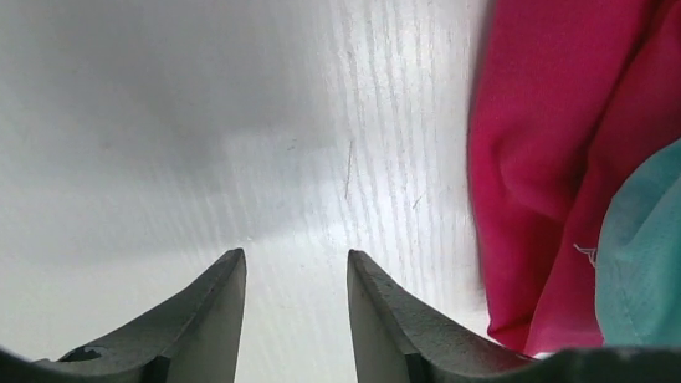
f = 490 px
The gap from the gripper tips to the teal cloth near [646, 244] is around 9.4 centimeters.
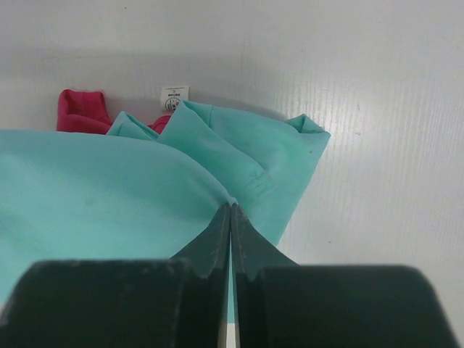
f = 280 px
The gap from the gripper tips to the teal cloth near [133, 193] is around 6.1 centimeters.
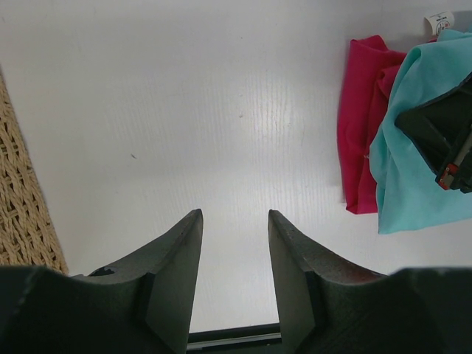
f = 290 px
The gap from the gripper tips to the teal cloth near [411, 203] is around 21.1 centimeters.
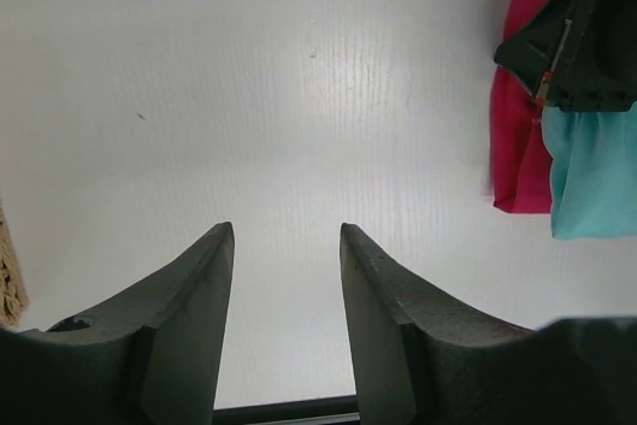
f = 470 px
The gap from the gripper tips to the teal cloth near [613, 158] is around 23.9 centimeters.
